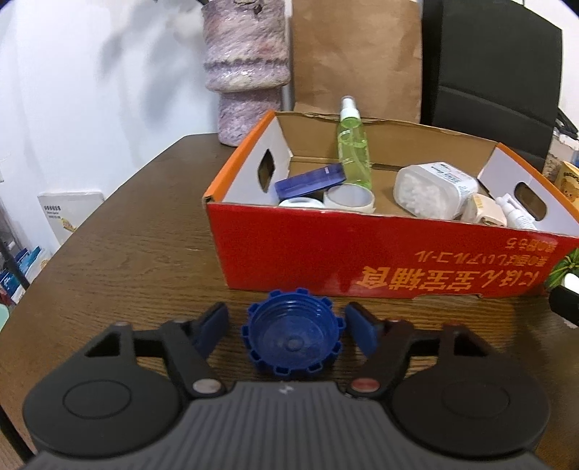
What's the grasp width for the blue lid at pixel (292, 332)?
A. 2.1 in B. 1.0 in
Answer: A
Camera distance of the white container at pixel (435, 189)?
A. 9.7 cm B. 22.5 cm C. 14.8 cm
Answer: B
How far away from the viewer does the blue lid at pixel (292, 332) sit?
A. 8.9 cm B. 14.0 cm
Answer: B
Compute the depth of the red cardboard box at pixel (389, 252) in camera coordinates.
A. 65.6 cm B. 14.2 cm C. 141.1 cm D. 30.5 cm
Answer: B
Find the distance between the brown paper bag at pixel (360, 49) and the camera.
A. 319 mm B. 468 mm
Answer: A
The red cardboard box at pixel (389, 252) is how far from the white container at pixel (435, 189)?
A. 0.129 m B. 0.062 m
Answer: A
